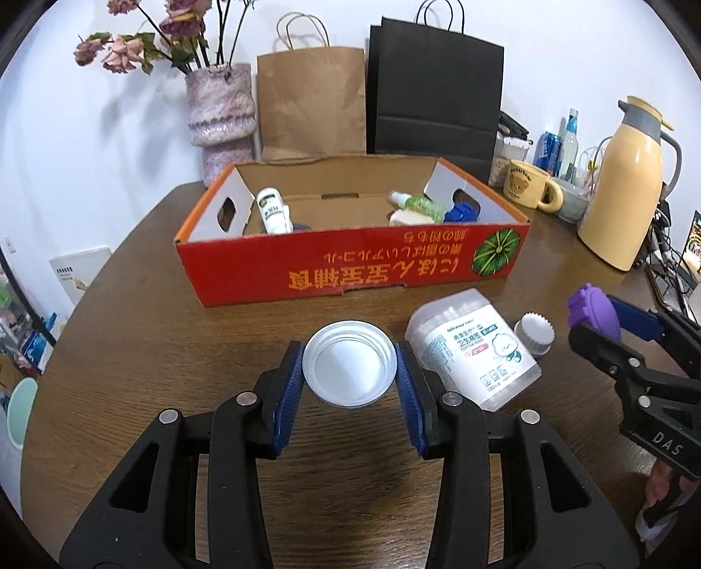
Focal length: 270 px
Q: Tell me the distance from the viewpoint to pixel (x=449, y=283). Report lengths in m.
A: 0.255 metres.
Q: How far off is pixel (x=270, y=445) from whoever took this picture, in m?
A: 0.059 metres.
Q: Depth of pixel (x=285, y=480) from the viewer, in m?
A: 0.118 metres.
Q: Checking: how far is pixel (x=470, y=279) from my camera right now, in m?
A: 0.257 metres.
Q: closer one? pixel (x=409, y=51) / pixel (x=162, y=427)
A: Pixel (x=162, y=427).
